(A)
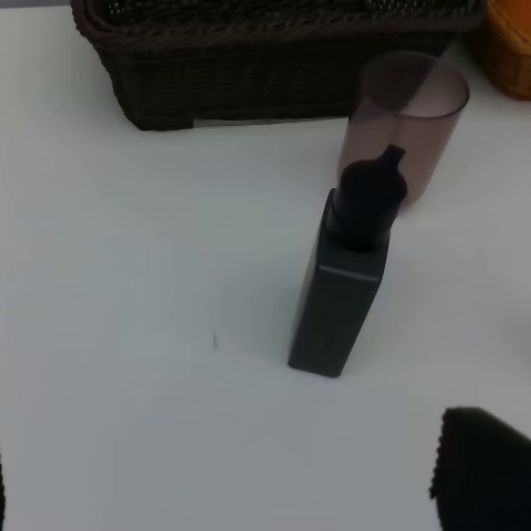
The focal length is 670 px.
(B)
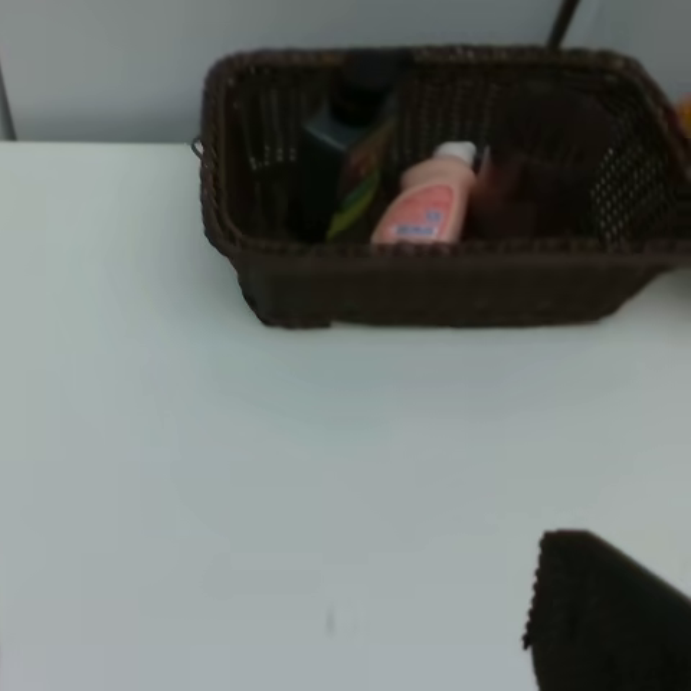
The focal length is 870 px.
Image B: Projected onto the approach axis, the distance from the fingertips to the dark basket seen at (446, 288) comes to 14.9 inches.
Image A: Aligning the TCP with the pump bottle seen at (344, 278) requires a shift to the right.
